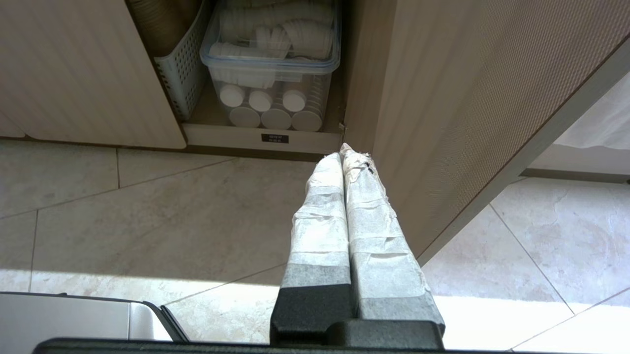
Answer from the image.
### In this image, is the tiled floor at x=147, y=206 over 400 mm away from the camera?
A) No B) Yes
B)

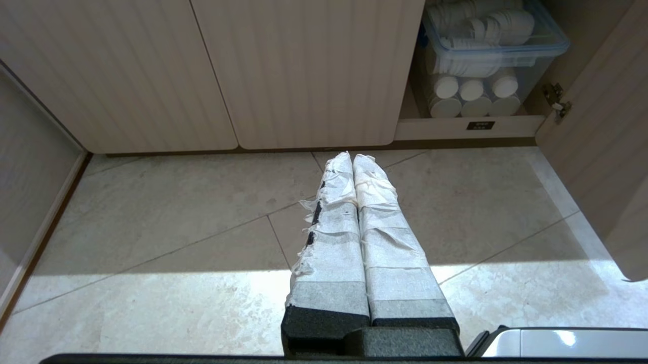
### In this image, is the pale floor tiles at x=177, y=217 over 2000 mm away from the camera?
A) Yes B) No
B)

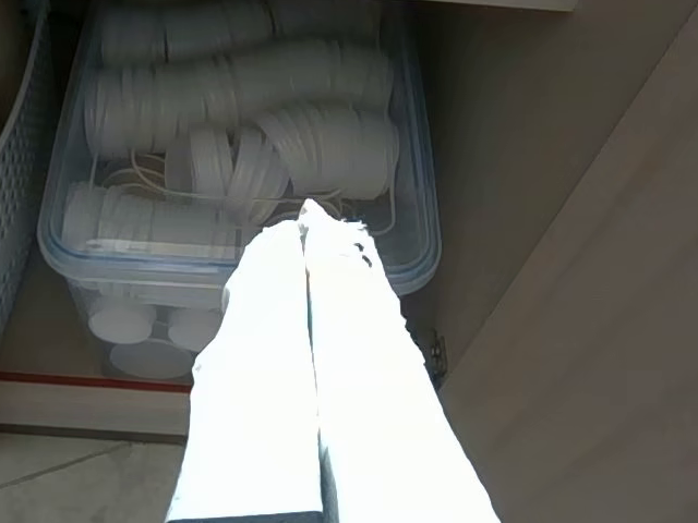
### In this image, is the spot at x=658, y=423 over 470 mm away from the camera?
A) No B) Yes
A)

